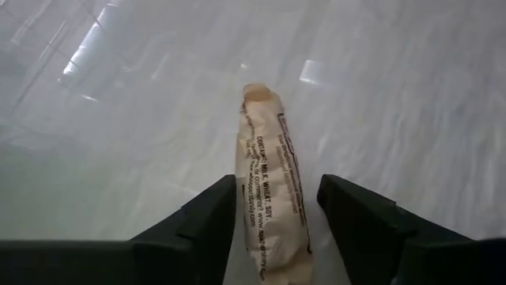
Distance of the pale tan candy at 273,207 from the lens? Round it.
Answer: Roughly 0.08 m from the viewpoint.
